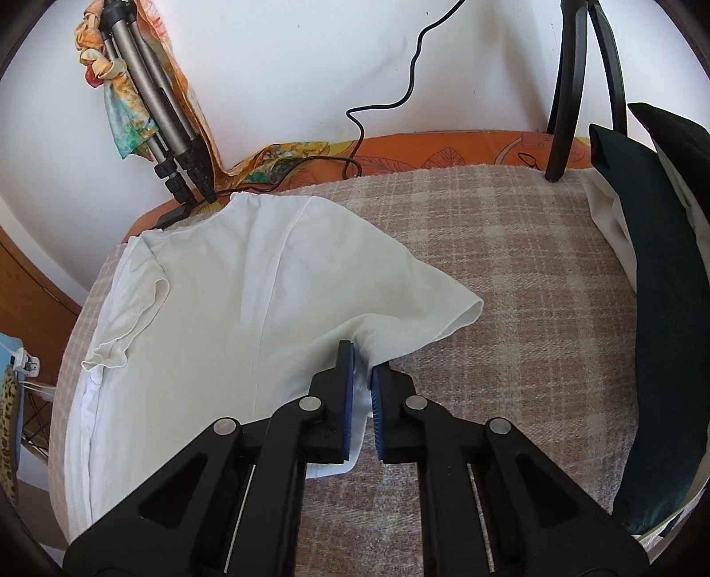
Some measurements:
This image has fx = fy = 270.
Of the point at [566, 409] and the point at [261, 247], the one in front from the camera's view is the point at [566, 409].
In camera coordinates, the point at [239, 207] has a depth of 22 cm.
The point at [313, 262] has a depth from the camera of 16 cm.
The camera depth at the point at [445, 476] is 5 cm.
The point at [257, 210] lies at roughly 21 cm from the camera.
In camera coordinates, the point at [280, 265] has a depth of 16 cm.
